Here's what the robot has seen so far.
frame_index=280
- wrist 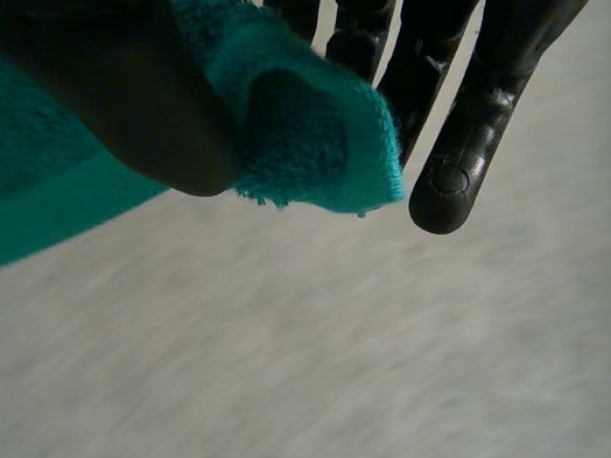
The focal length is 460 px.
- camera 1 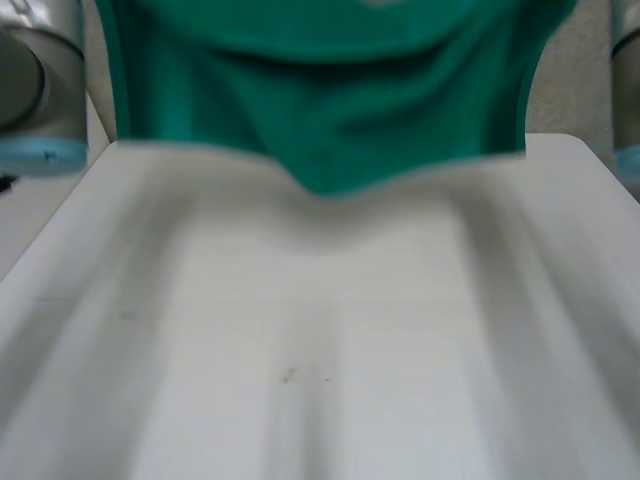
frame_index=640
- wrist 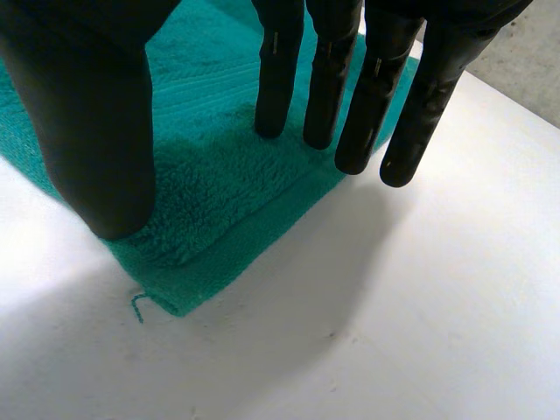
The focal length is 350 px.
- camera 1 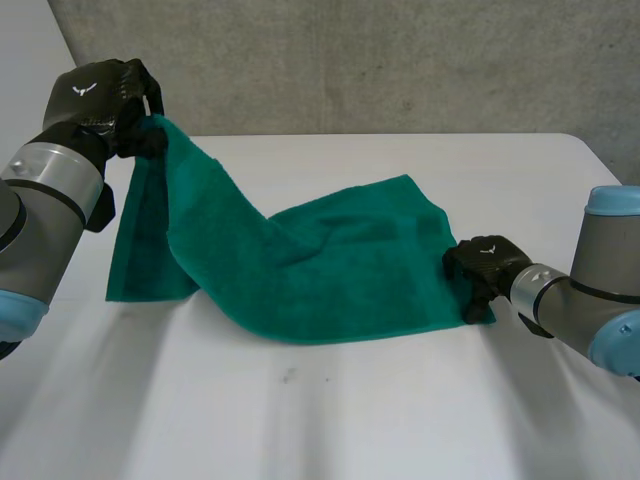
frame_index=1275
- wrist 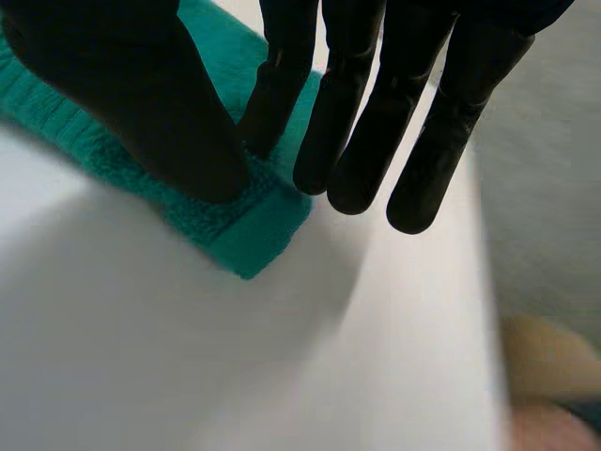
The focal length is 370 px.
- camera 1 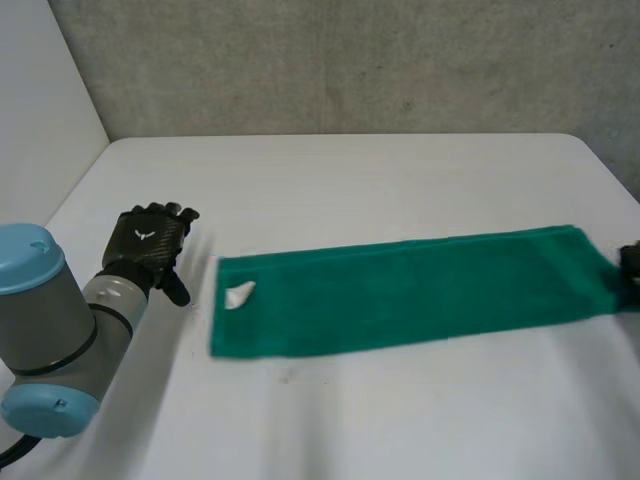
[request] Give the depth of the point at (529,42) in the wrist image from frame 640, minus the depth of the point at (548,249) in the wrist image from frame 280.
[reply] -0.291 m
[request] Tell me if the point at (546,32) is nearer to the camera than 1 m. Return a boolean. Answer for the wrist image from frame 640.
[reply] true
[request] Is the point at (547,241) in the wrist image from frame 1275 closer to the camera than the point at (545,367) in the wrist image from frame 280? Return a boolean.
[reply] true
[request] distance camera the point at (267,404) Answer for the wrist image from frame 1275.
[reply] approximately 0.111 m
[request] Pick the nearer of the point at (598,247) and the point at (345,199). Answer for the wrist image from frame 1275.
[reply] the point at (345,199)
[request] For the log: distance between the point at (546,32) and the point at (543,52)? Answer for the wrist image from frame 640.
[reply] approximately 0.024 m
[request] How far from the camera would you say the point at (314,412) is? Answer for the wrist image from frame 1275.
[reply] approximately 0.119 m
